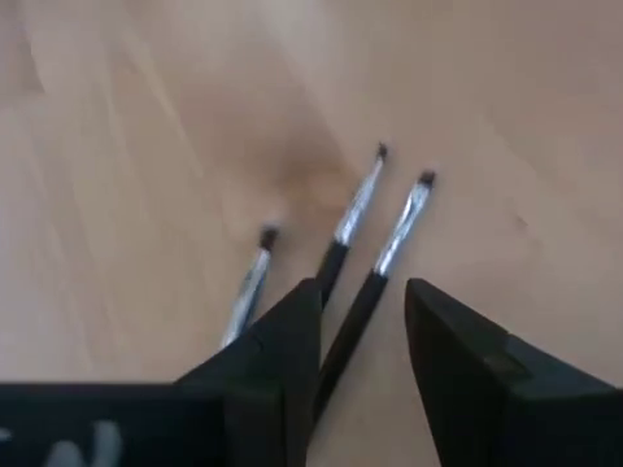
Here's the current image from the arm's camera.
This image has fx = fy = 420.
What is the distance between the camera and the point at (303, 195)?
=> Its depth is about 5 inches.
What distance separates the point at (474, 275) from the camera?
=> Somewhere near 5 inches.
Could you work out the distance between the point at (103, 324) and the point at (187, 212)?
=> roughly 2 inches
Please determine whether the point at (103, 324) is closer to the camera than the point at (138, 99).
=> yes
What's the depth to the point at (187, 212)?
=> Estimated at 6 inches.
what is distance between the point at (438, 243) and the point at (218, 374)
=> Around 3 inches.
